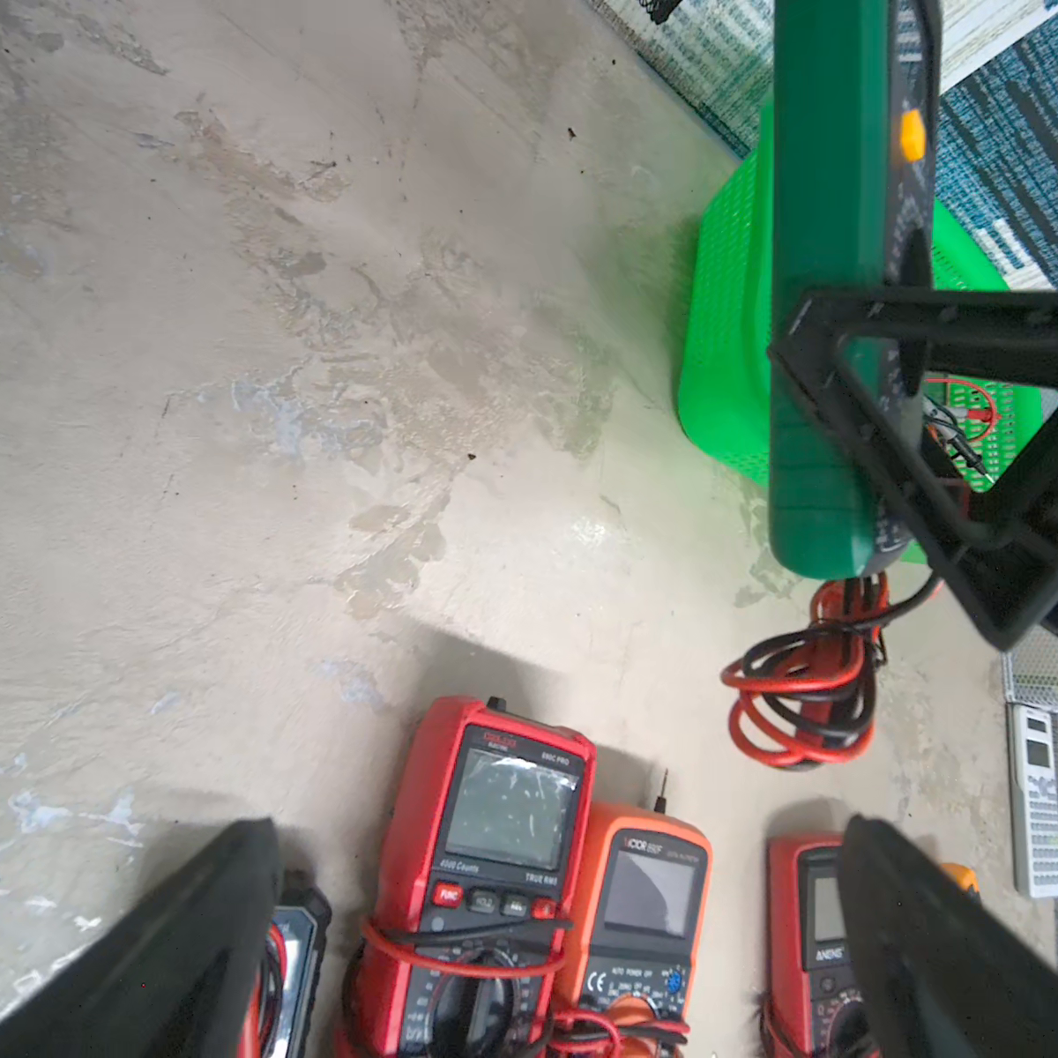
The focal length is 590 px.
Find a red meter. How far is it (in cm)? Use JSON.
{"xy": [451, 979], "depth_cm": 22.3}
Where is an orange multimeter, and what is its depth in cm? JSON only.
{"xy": [639, 894], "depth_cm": 28.5}
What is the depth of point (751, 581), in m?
0.43
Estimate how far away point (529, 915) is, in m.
0.24
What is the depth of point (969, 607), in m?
0.12
